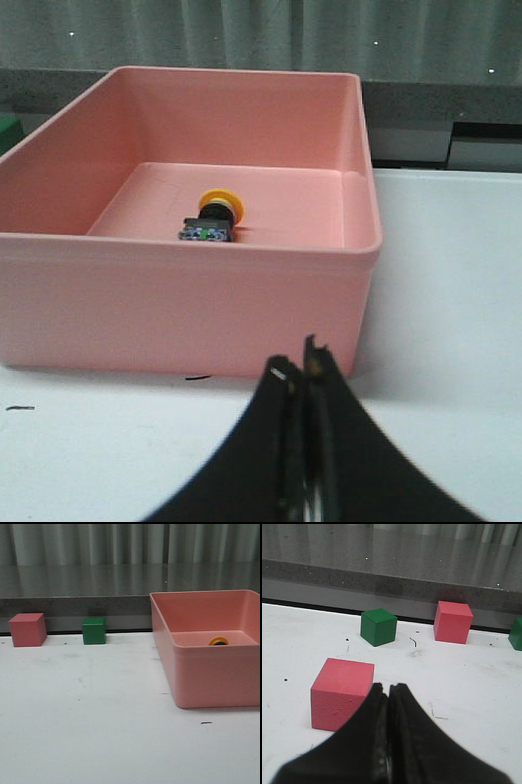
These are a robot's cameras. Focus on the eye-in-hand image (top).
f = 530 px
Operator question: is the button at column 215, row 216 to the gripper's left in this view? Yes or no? Yes.
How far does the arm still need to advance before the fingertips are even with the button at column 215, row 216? 31.0 cm or so.
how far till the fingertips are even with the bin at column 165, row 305 Close to 16.1 cm.
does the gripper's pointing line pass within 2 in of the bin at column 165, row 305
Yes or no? No.
